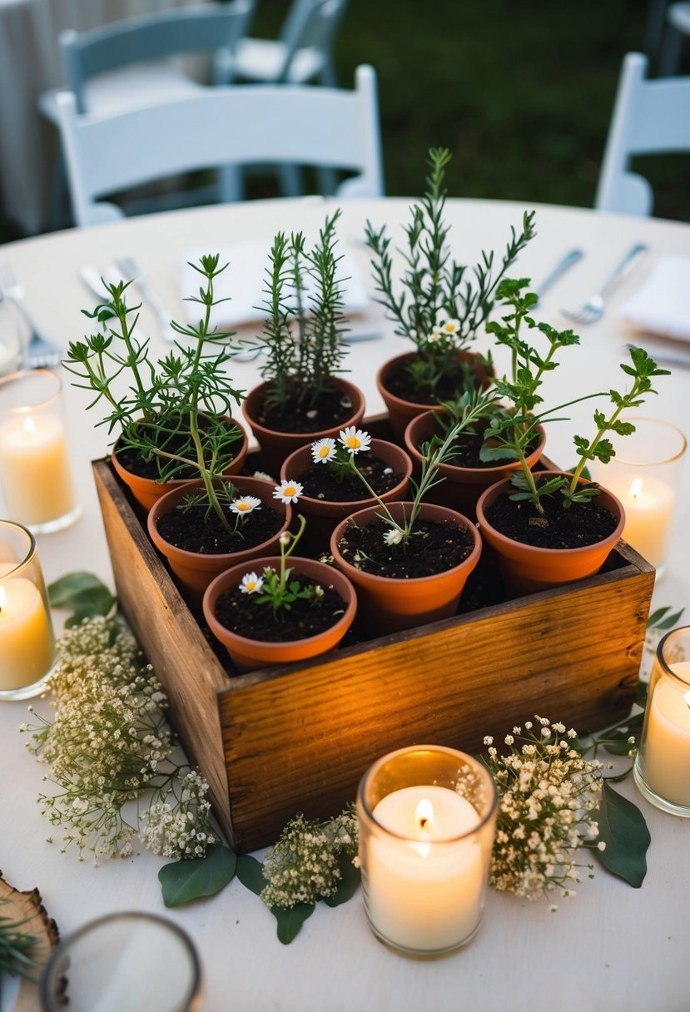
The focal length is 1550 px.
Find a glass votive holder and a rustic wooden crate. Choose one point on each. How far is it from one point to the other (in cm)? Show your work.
Glass votive holder: pixel (426, 846), depth ≈ 83.8 cm
Rustic wooden crate: pixel (372, 683), depth ≈ 91.6 cm
Difference across the image ≈ 8.4 cm
Depth difference = 91.6 - 83.8 = 7.8 cm
Straight-line distance = √(difference across the image² + depth difference²) = √(8.4² + 7.8²) = 11.5 cm
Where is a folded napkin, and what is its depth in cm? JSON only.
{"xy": [254, 285], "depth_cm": 142.4}
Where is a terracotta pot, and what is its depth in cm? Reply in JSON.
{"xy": [412, 592], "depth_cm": 92.1}
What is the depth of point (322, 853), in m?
0.912
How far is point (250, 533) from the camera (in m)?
0.984
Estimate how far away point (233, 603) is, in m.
0.923
